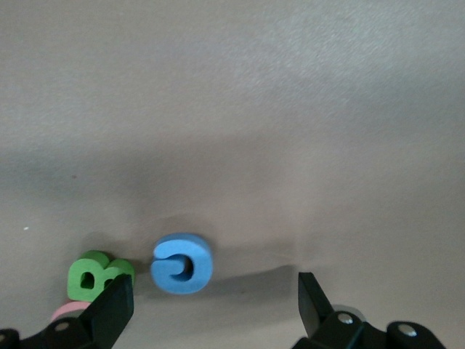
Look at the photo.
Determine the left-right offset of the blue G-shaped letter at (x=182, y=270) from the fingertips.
0.6 inches left
